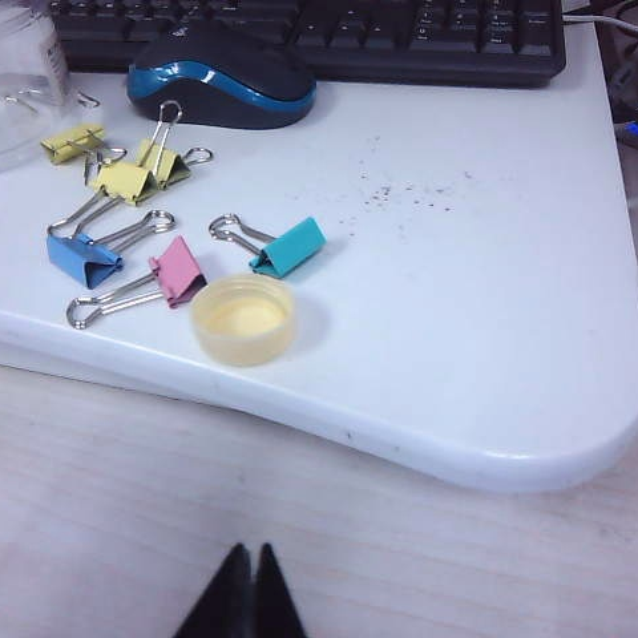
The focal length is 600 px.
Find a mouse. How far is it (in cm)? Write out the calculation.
Position in the image: (222, 89)
Opposite edges: (130, 64), (315, 86)
Span in pixels = √((315 − 130)² + (86 − 64)²) = 186 px
Actual span ≈ 9.3 cm
Depth = focal length × actual span ÷ span in pixels = 600 × 9.3 ÷ 186 = 30.0 cm
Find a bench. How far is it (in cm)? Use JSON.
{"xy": [479, 279], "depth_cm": 21.7}
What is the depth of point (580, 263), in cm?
22.1
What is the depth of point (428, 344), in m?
0.194
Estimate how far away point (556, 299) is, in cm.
20.8
